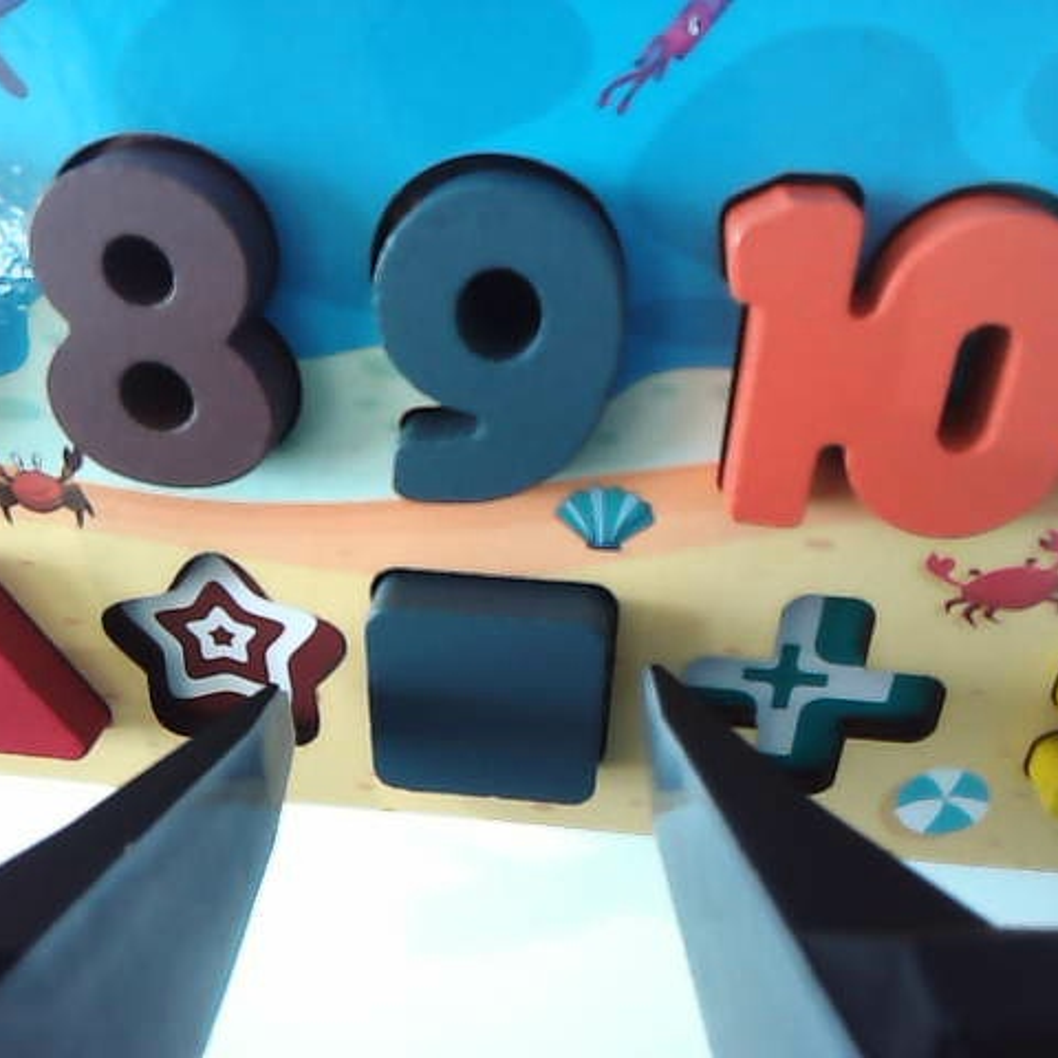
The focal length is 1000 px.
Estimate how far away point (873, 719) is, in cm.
14.7
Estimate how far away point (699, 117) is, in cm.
10.4
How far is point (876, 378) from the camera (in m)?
0.109
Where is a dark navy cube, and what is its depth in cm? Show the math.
Position in the image: (490, 666)
Endpoints: (369, 676), (608, 696)
Size in the image = sqrt((608 - 369)^2 + (696 - 676)^2) = 240 px
Actual size ≈ 3.2 cm
Distance from the camera = focal length * actual size / size in the image = 1000 * 3.2 / 240 = 13.3 cm
